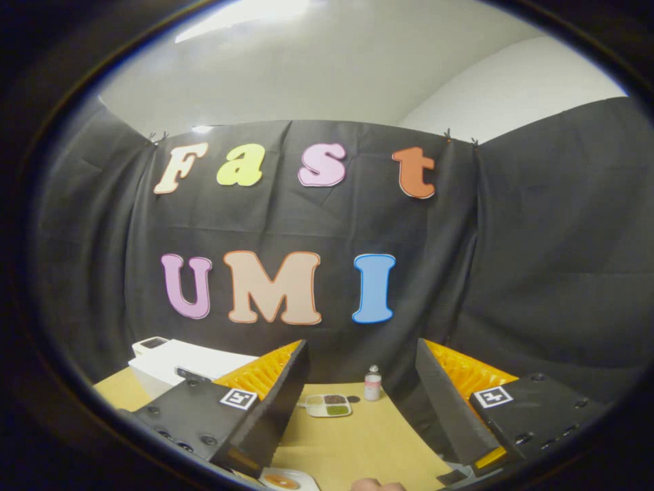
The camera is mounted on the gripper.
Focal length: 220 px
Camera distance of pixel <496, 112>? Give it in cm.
75.0
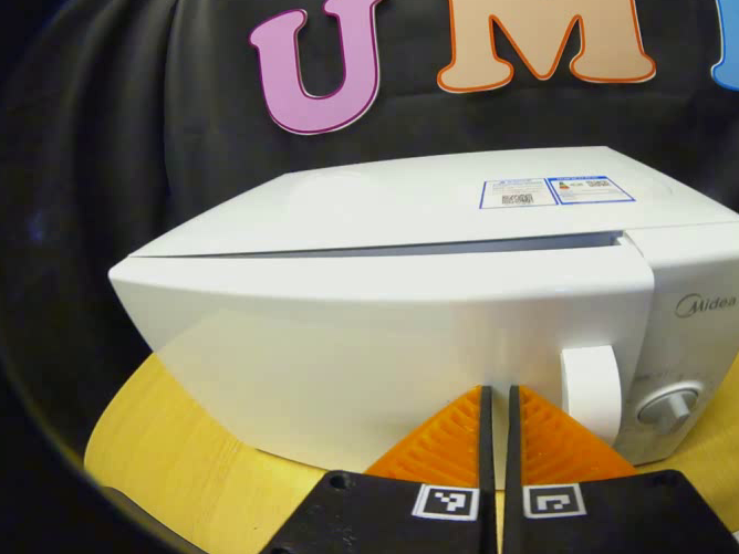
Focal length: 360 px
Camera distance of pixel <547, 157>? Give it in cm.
24.5
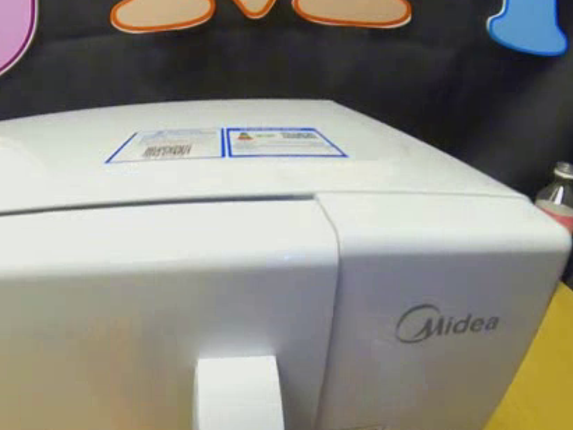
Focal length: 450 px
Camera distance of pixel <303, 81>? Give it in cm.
48.5
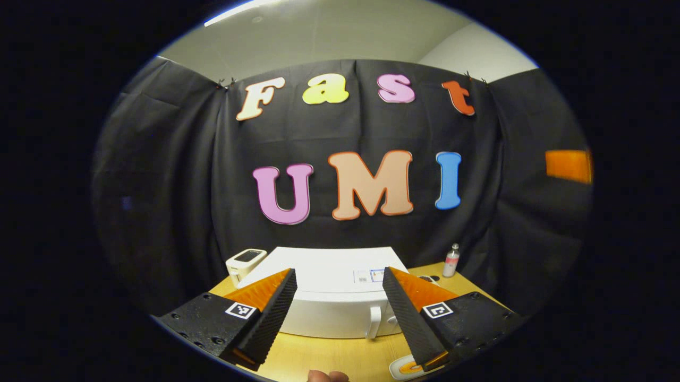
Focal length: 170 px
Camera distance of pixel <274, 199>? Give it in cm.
71.3
